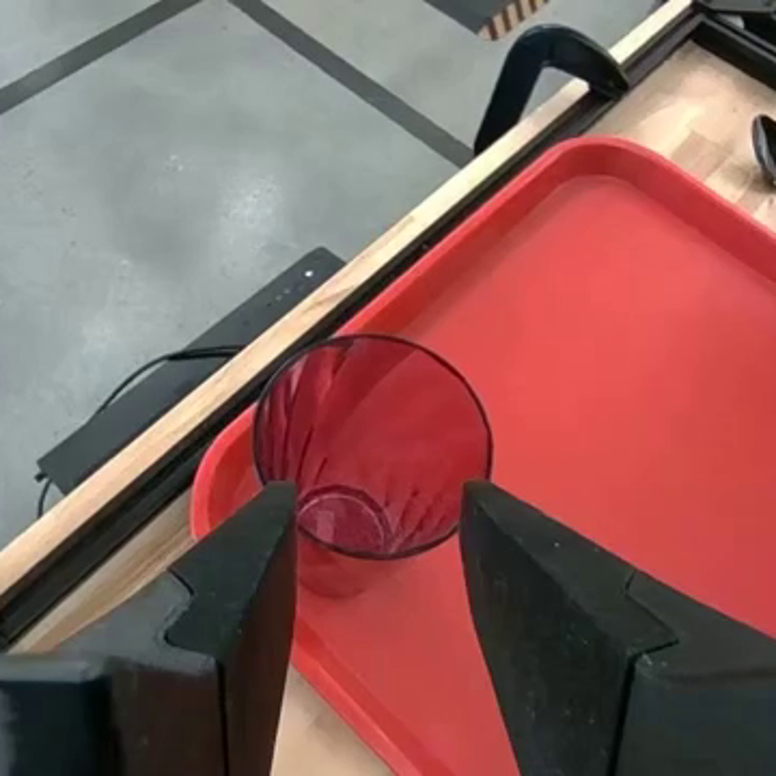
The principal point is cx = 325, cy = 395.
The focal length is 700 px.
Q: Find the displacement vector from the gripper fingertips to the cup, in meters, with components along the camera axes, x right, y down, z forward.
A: (-0.007, -0.014, 0.208)
